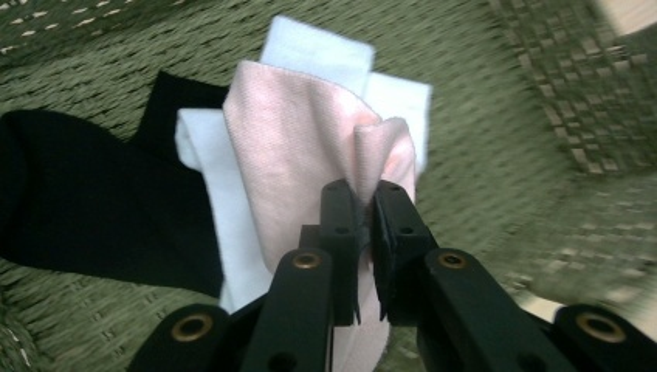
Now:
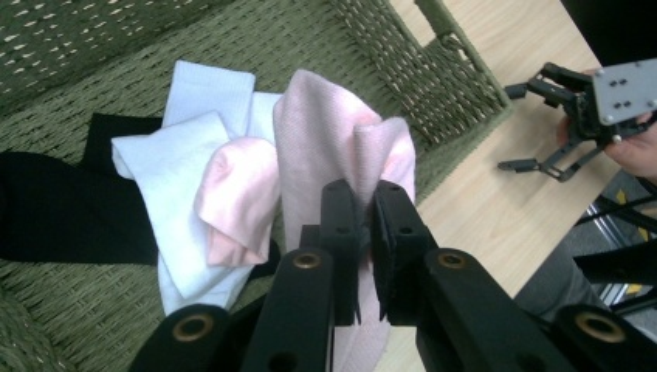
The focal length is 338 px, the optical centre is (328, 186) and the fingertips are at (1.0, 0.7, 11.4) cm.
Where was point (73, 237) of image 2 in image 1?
[109, 243]
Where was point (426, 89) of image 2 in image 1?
[609, 96]
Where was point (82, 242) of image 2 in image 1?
[120, 251]
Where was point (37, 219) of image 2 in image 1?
[65, 210]
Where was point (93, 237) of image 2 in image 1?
[136, 246]
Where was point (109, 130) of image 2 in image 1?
[177, 98]
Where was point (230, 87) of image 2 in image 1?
[340, 61]
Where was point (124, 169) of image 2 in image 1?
[190, 155]
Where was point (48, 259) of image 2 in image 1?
[71, 268]
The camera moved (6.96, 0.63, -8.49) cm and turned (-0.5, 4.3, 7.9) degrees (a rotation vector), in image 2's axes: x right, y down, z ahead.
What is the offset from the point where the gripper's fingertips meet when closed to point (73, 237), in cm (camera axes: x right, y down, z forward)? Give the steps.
Same point in image 1: (109, 243)
Lens distortion: small
With the camera's turn undone = (109, 243) rotated by (0.5, -4.3, -7.9) degrees = (82, 276)
Shift in y = 276 - 237 = 39 px
Pixels from centre = 276 - 186 = 90 px
Depth = (focal length * move down - pixels from centre * move ahead) / shift = (338 * 0.63 - 90 * (-8.49)) / 39 = (212.94 - (-764.1)) / 39 = 977.04 / 39 = 25.1 cm
Right of the camera: about -19.2 cm
Down from the camera: about 3.9 cm
Offset = (right, down, depth) - fingertips = (-19.2, 3.9, 25.1) - (1.0, 0.7, 11.4) = (-20.2, 3.2, 13.7) cm
Between the fingers? no
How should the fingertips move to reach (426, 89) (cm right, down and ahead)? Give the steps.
Same point in image 1: (609, 96)
Lens distortion: small
With the camera's turn undone = (609, 96) rotated by (0.5, -4.3, -7.9) degrees = (555, 64)
Shift in x = 555 - 426 = 129 px
Pixels from centre = 555 - 328 = 227 px
Depth = (focal length * move right - pixels from centre * move ahead) / shift = (338 * 6.96 - 227 * (-8.49)) / 129 = (2352.48 - (-1927.23)) / 129 = 4279.71 / 129 = 33.2 cm
Right of the camera = (x - centre x) * depth / focal length = (426 - 328) * 33.2 / 338 = 9.6 cm
Down from the camera = (y - centre y) * depth / focal length = (89 - 186) * 33.2 / 338 = -9.5 cm
Offset = (right, down, depth) - fingertips = (9.6, -9.5, 33.2) - (1.0, 0.7, 11.4) = (8.6, -10.2, 21.8) cm
Between the fingers? no
